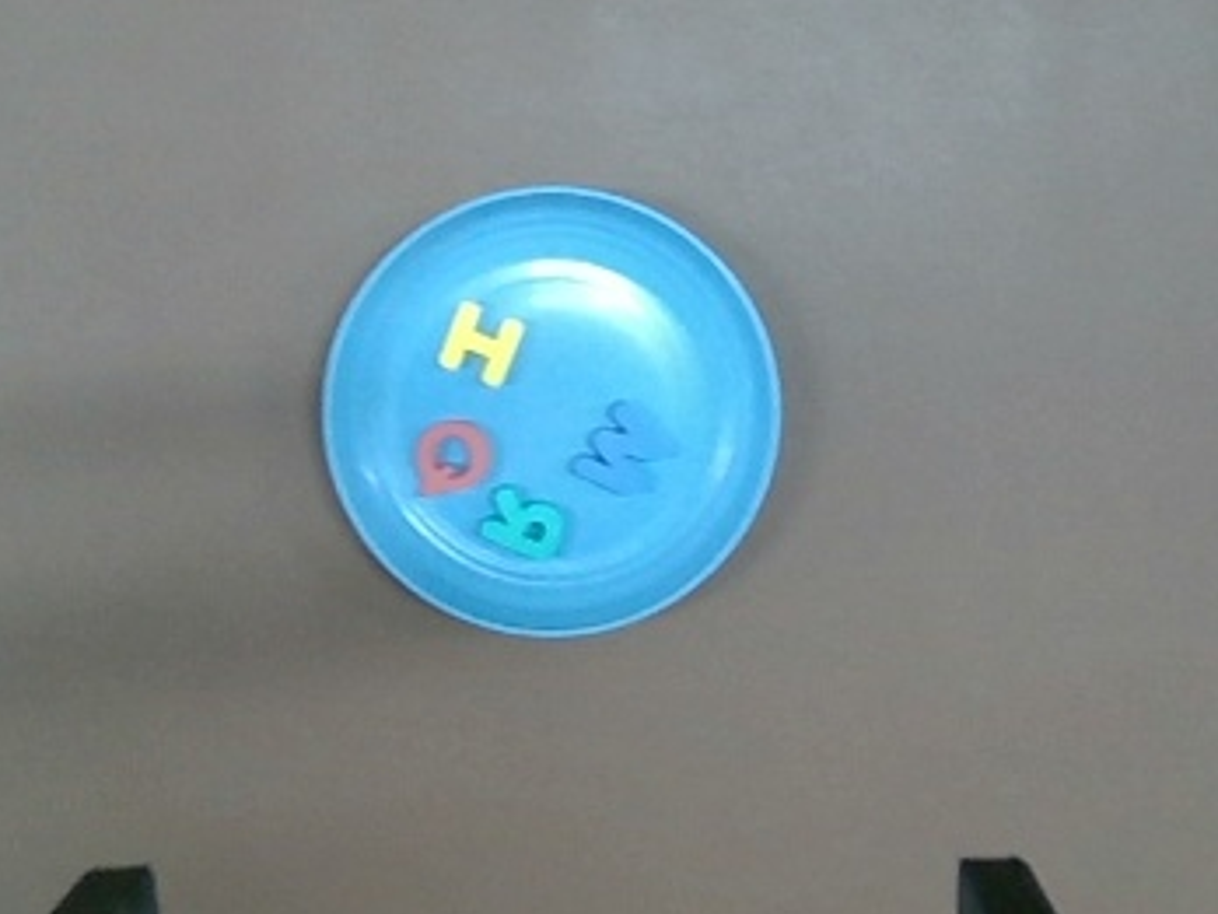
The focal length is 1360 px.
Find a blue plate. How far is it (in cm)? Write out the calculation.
Position in the image: (554, 400)
Opposite edges: (323, 413), (778, 413)
Size in pixels = 778 - 323 = 455 px
Physical size: about 19.8 cm
Depth = focal length * physical size / size in pixels = 1360 * 19.8 / 455 = 59.2 cm
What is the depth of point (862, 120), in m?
0.60
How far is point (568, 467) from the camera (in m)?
0.61
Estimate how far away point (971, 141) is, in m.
0.61
